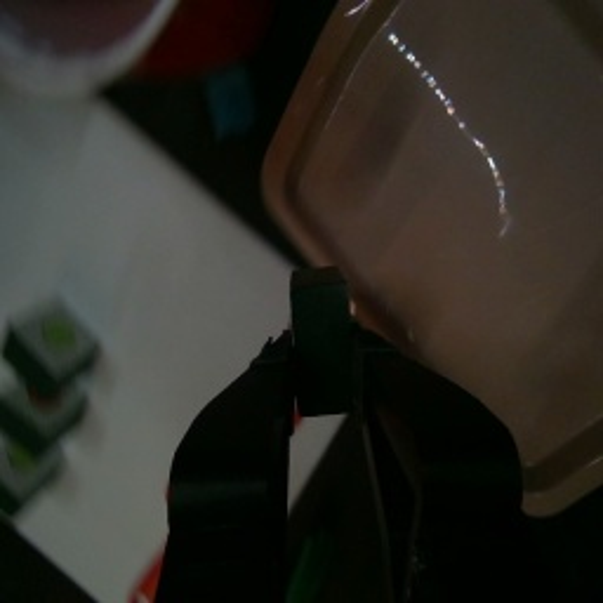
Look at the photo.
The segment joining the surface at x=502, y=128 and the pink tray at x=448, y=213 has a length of 4 cm.
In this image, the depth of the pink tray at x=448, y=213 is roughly 19 cm.
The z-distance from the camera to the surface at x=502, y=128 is 17 cm.
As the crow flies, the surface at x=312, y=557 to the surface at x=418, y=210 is 18 cm.
